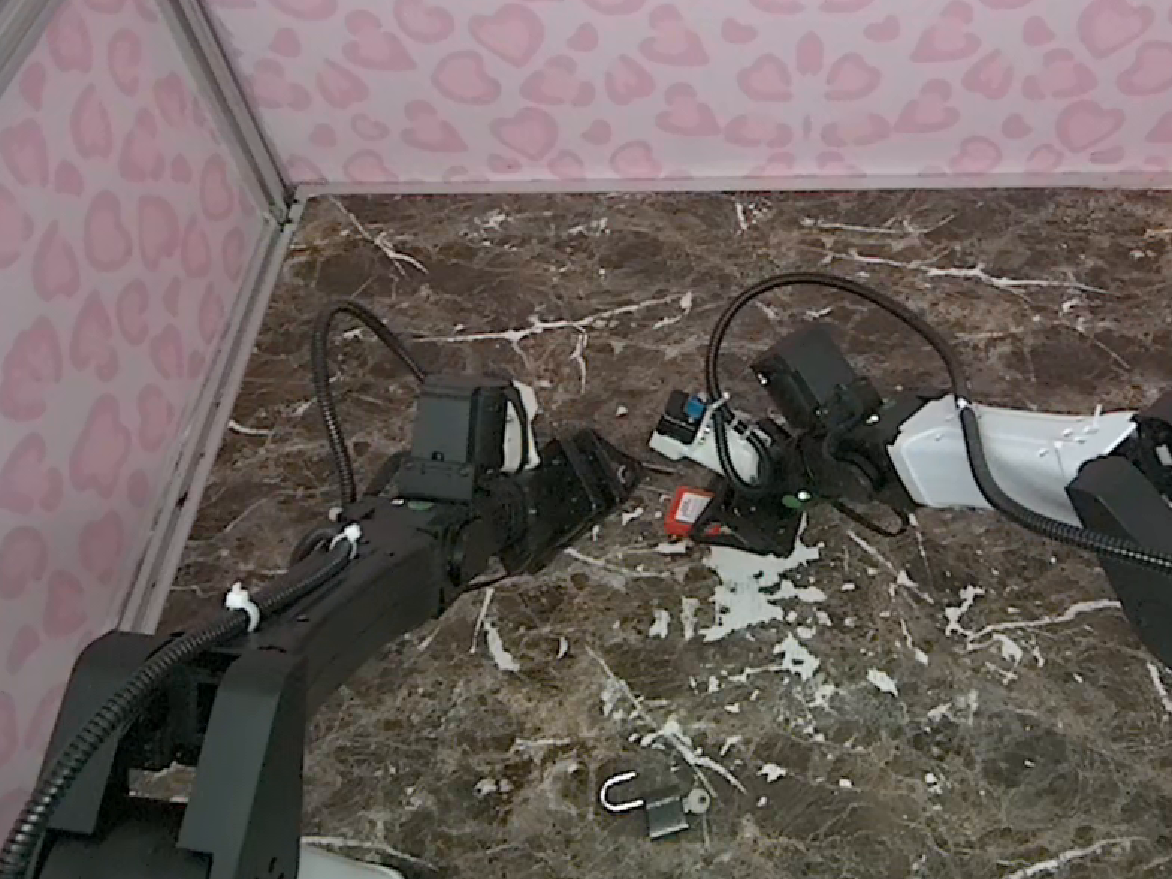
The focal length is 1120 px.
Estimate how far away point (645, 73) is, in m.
1.161
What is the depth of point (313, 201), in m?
1.236
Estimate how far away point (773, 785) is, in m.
0.835
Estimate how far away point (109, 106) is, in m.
0.978
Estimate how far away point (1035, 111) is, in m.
1.199
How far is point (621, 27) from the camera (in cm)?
111.2
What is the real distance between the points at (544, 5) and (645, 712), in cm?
65.6
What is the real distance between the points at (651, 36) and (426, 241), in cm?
32.5
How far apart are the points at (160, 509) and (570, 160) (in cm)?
53.1
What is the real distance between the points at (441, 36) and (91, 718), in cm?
78.6
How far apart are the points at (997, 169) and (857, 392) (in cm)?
52.3
